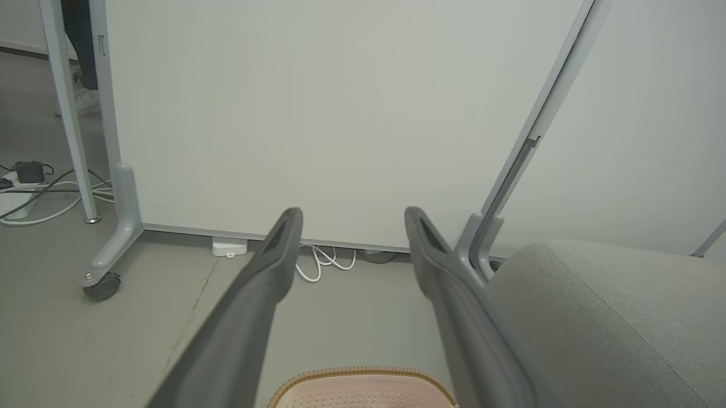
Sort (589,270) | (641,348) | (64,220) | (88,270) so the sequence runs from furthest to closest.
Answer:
1. (64,220)
2. (88,270)
3. (589,270)
4. (641,348)

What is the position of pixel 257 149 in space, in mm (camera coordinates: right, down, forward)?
(-253, -112, 653)

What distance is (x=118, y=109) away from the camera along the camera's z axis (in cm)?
56.3

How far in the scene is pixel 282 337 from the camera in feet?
1.987

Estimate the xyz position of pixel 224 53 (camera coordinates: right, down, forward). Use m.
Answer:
(-0.280, -0.289, 0.547)

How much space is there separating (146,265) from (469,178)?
35.11 inches

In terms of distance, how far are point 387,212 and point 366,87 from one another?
0.348m

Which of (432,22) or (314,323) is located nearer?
(432,22)

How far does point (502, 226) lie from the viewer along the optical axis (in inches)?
35.55

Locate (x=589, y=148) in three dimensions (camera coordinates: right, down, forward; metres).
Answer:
(0.662, -0.140, 0.793)

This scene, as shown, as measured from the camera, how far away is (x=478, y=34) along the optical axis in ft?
1.981

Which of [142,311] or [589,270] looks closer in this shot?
[589,270]

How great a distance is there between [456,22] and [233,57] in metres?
0.473

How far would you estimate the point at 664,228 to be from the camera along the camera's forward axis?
103.6 centimetres

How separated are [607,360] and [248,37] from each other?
2.706ft

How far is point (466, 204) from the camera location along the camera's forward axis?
835mm

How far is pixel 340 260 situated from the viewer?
34.44 inches

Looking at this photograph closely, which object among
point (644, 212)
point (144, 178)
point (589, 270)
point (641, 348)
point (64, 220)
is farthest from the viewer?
point (644, 212)

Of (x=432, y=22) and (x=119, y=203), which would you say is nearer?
(x=432, y=22)

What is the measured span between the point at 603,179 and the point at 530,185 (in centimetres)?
26.3

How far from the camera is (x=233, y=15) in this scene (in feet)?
1.700

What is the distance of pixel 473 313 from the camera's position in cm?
6.4

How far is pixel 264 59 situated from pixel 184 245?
1.837 ft
